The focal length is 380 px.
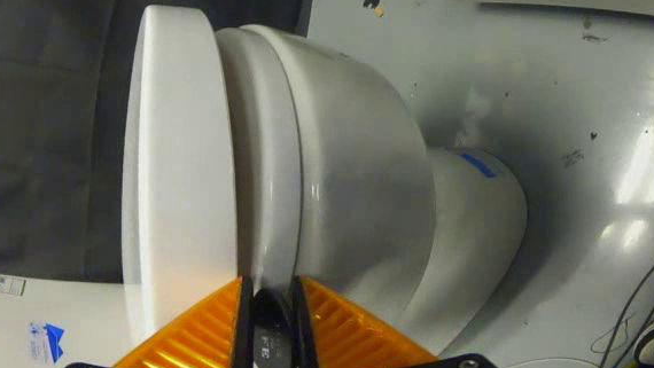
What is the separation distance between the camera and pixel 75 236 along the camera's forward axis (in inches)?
35.13

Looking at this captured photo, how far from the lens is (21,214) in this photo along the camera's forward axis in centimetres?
79.5

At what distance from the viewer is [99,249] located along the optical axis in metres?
0.941

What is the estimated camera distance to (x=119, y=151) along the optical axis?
866 millimetres

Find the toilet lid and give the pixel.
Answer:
(179, 156)

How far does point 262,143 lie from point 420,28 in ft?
1.789

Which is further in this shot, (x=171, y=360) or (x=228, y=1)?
(x=228, y=1)

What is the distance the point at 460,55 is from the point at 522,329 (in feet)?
1.492

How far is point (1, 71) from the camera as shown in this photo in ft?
2.073

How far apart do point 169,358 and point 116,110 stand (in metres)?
0.915

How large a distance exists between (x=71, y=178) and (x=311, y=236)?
37.41 inches

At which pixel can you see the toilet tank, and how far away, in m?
(24, 350), 0.282 m

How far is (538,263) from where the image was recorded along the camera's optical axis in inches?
16.23

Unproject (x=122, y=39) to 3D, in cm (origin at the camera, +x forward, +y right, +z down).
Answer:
(75.2, -49.7, -39.3)

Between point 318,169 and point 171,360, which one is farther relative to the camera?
point 318,169

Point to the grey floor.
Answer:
[597,75]

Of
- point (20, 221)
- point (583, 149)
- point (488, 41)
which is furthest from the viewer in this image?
point (20, 221)

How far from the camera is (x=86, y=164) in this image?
32.94 inches

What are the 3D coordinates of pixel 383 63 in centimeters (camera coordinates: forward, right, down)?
(65.4, 11.0, -24.9)

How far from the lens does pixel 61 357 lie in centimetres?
29.9
